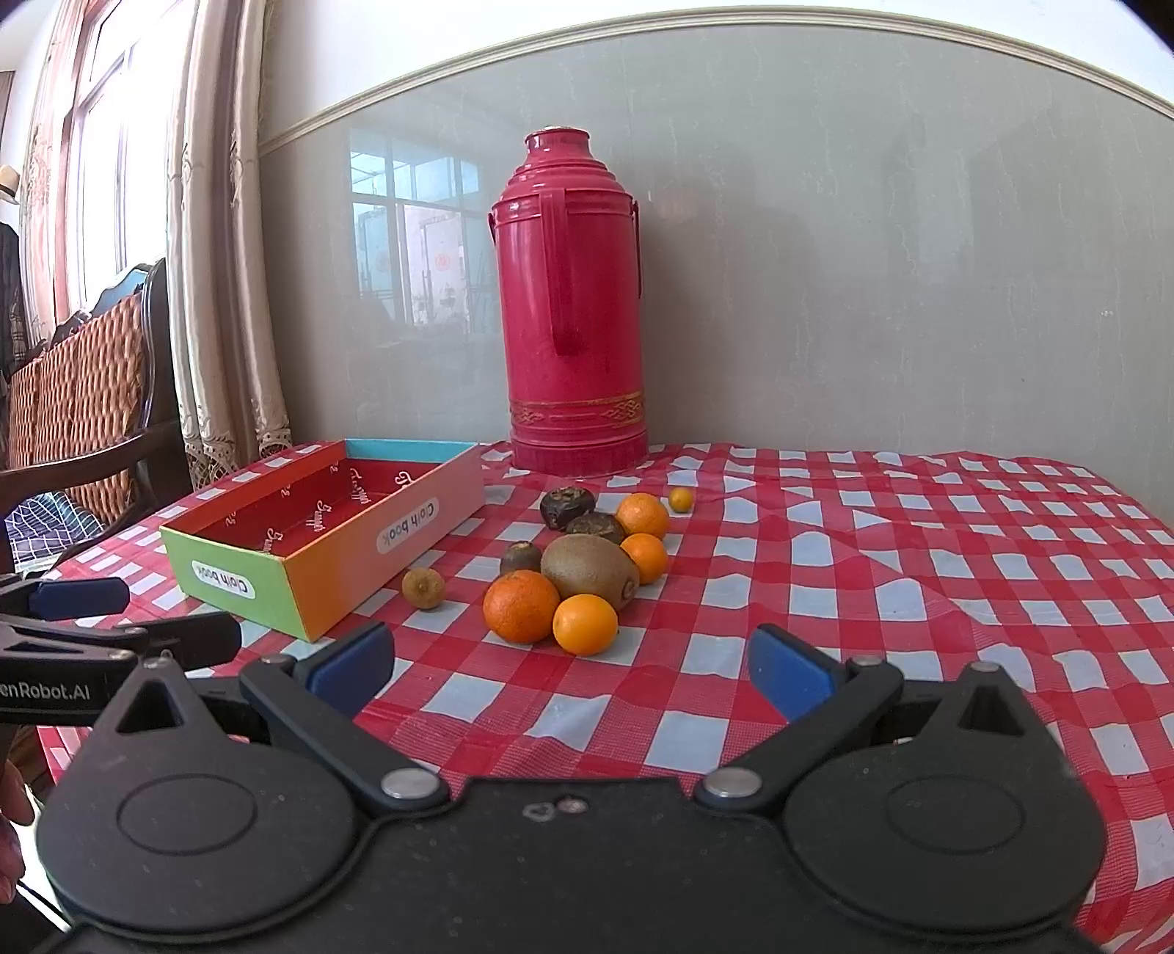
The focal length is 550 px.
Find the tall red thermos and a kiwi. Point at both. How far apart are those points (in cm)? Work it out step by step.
Tall red thermos: at (573, 293), depth: about 48.0 cm
Kiwi: at (588, 566), depth: about 29.7 cm
Difference across the image: about 22.6 cm
Depth difference = 48.0 - 29.7 = 18.3 cm
Distance = sqrt(difference across the image^2 + depth difference^2) = sqrt(22.6^2 + 18.3^2) = 29.1 cm
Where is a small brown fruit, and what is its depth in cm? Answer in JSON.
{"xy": [423, 587], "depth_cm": 32.3}
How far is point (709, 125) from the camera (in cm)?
51.3
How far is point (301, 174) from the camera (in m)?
0.707
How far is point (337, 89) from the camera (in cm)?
64.3
